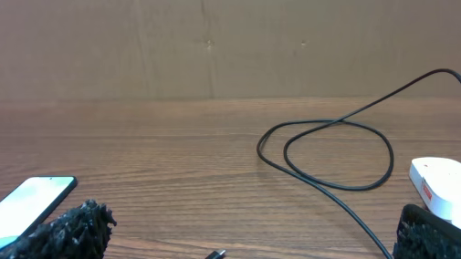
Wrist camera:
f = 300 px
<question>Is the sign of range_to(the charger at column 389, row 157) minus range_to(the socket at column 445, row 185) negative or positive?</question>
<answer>positive</answer>
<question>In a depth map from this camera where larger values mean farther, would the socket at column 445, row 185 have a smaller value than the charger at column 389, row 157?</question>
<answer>yes</answer>
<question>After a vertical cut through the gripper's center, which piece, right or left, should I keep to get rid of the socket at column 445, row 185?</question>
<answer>left</answer>
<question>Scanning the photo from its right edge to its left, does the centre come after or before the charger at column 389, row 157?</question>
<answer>after</answer>
